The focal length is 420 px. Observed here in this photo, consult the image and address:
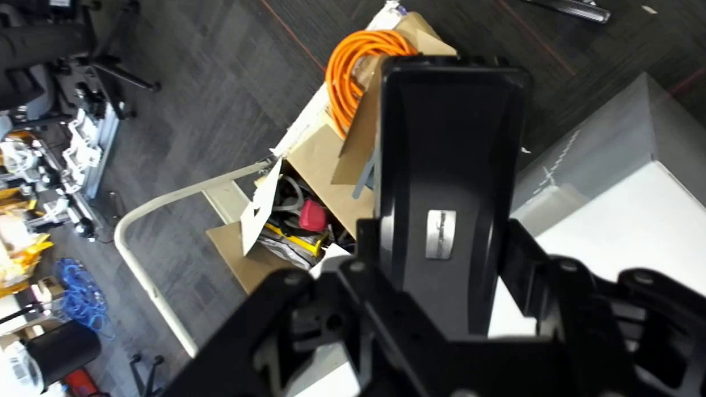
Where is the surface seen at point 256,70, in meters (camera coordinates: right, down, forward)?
(-0.371, -0.493, 1.606)

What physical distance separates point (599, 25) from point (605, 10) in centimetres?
4.6

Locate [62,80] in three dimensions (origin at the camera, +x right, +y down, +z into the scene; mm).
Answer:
(-1420, -574, 2061)

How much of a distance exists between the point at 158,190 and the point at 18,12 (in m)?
0.93

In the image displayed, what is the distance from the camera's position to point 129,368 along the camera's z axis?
9.636ft

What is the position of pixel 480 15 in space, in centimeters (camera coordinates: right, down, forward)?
(36.6, -52.5, 119.3)

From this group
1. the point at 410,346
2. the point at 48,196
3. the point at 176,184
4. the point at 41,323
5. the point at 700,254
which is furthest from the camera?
the point at 41,323

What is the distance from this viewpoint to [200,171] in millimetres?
1962

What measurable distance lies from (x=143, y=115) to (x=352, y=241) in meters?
1.40

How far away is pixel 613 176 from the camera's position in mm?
329

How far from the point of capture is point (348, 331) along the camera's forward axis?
121mm

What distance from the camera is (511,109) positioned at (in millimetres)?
135

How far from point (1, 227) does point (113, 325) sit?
0.91 meters

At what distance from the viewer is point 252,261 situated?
1277 millimetres

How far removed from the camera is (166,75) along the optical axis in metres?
1.89

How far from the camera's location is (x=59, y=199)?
7.699 feet

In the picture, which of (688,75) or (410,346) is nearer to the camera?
(410,346)

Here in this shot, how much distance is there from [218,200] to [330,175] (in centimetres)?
41.2

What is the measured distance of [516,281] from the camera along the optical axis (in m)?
0.14

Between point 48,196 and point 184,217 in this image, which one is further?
point 48,196

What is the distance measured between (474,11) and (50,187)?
2.40 m

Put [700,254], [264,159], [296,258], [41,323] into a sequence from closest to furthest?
[700,254] < [296,258] < [264,159] < [41,323]

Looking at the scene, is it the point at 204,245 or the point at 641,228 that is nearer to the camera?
the point at 641,228
